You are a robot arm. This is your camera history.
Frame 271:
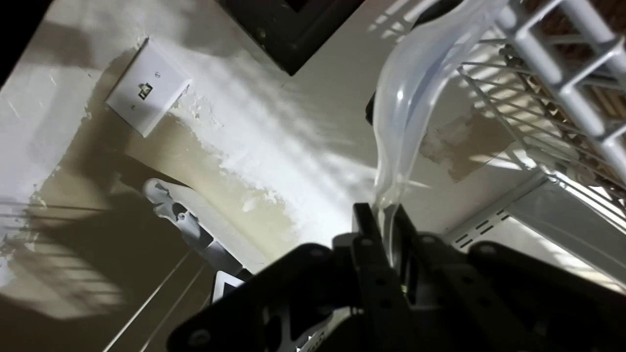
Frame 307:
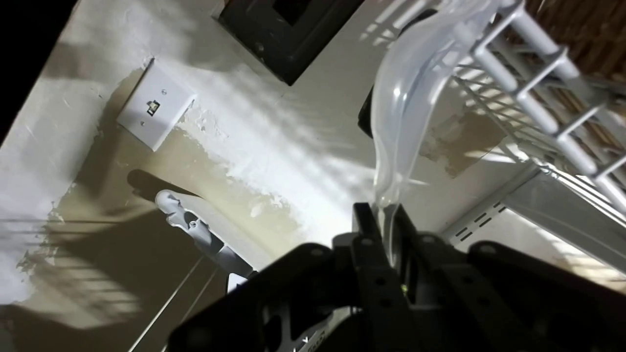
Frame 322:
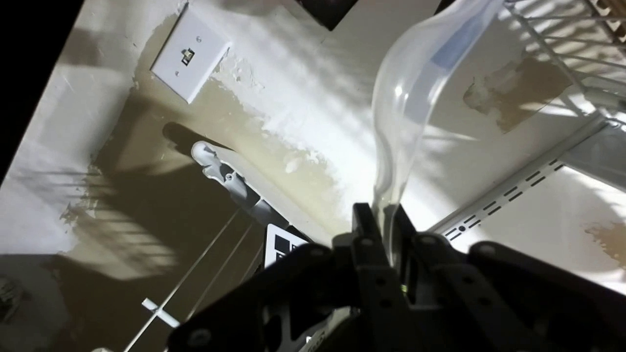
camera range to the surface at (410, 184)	0.507 metres
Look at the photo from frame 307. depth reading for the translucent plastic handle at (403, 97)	0.150 metres
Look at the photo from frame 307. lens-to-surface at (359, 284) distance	0.097 metres
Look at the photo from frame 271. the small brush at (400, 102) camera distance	0.151 metres
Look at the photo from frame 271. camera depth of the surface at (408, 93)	0.149 metres
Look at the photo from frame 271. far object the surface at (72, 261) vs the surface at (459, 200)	the surface at (72, 261)
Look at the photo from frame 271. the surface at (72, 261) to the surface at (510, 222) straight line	0.673 metres
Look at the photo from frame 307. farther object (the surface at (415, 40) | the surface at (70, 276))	the surface at (70, 276)
